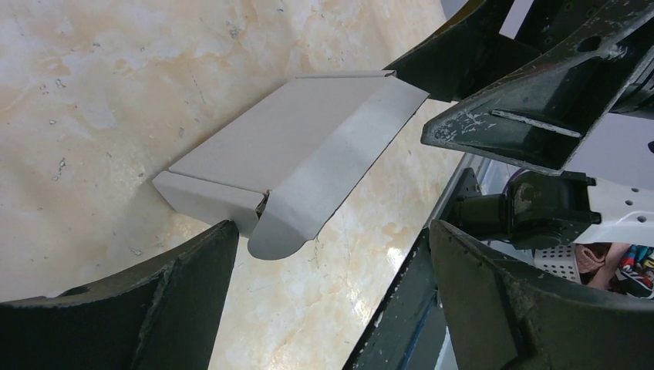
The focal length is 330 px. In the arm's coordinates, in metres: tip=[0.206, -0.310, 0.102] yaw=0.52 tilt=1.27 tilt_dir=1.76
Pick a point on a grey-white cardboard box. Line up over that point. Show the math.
Grey-white cardboard box: at (294, 153)
Going straight down, the gripper lands at: (228, 241)
Offset right in the picture ≈ -0.017 m (measured in the arm's xy plane; from this camera angle, the point appears right of the landing spot)
Offset up in the picture ≈ 0.033 m
Picture right, in the arm's axes = (cos(yaw), sin(yaw)) = (cos(0.52), sin(0.52)) = (0.868, 0.497)
Picture up, in the arm's axes = (-sin(yaw), cos(yaw)) = (-0.497, 0.868)
Move = offset right × picture right + offset up × picture up = -0.017 × (0.868, 0.497) + 0.033 × (-0.497, 0.868) = (-0.031, 0.020) m
Goal = tip + move = (0.206, -0.310) + (-0.031, 0.020) = (0.175, -0.290) m
Distance to move = √((-0.031)² + 0.020²) = 0.037 m
Already lined up (within 0.02 m)? 0.037 ≥ 0.02, so no
